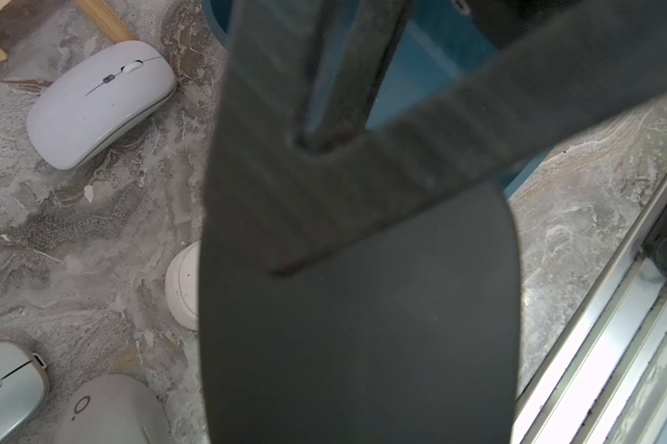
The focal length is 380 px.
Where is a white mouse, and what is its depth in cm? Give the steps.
Position in the image: (103, 96)
Endpoints: (73, 68), (122, 134)
Size in the image = sqrt((122 - 73)^2 + (134 - 68)^2) = 82 px
True size ≈ 5.7 cm
Distance = focal length * true size / size in the image = 380 * 5.7 / 82 = 26.4 cm
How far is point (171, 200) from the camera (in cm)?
28.3
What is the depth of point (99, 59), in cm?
27.4
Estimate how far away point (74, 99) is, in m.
0.265
